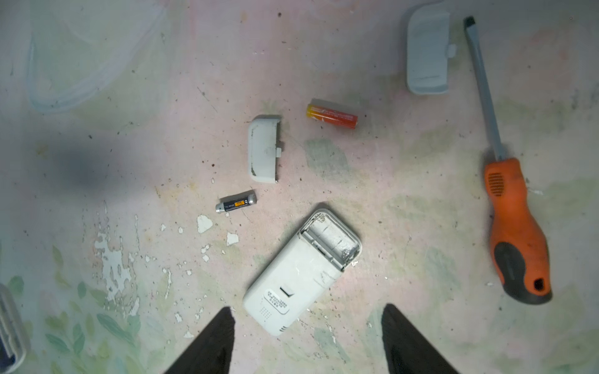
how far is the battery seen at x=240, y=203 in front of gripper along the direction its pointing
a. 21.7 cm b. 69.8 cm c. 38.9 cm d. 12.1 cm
d
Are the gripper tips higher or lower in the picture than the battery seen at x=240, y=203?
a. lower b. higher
a
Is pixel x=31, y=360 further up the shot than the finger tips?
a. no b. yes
a
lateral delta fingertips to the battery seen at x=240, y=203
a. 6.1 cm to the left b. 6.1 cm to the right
a
